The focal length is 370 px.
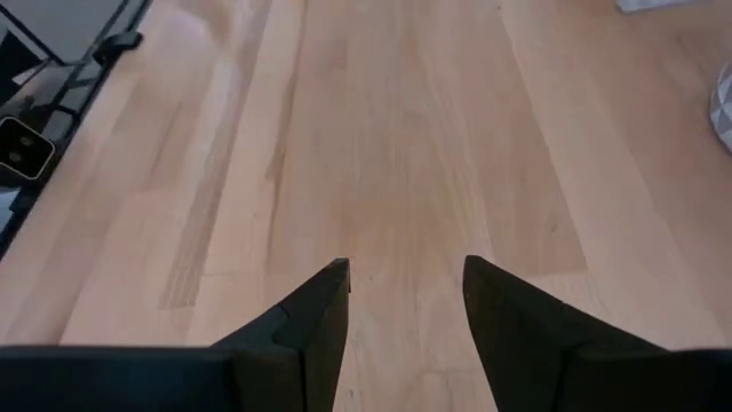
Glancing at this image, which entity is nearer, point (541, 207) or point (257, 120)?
point (541, 207)

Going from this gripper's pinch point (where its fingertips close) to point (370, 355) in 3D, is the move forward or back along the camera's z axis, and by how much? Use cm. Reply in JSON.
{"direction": "forward", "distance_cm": 8.8}

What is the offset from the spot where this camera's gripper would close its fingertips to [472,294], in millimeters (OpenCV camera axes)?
(17, 4, -12)

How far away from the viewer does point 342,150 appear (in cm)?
28.0

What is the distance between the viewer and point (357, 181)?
26.2 centimetres

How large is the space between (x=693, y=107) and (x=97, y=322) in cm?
41.4

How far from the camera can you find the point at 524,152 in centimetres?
24.6

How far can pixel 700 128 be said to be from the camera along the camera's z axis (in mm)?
228

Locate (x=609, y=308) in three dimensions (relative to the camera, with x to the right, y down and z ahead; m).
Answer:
(0.121, 0.050, 0.185)

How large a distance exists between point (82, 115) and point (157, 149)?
5.18 inches

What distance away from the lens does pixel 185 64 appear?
1.295 ft

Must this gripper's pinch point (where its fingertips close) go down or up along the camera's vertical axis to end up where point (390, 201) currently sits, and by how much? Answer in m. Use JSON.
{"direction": "up", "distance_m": 0.023}

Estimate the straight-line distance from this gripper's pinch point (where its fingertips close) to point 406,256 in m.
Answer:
0.115

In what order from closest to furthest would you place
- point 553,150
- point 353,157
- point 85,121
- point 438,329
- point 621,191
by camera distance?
point 438,329
point 621,191
point 553,150
point 353,157
point 85,121

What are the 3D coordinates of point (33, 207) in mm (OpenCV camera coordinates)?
(-291, -1, 321)

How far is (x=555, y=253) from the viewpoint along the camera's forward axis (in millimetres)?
206

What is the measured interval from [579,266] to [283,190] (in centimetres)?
19.5

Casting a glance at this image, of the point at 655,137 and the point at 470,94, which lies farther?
the point at 470,94

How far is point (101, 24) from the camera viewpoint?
7.965 ft

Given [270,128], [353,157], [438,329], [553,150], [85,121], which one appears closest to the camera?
[438,329]

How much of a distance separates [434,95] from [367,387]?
0.214 meters

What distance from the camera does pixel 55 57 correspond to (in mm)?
2272

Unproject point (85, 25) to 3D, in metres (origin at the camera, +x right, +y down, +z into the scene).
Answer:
(-1.892, -1.221, 2.464)

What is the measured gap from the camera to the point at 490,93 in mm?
281

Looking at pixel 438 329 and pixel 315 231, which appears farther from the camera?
pixel 315 231

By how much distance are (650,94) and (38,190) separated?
1.632 ft
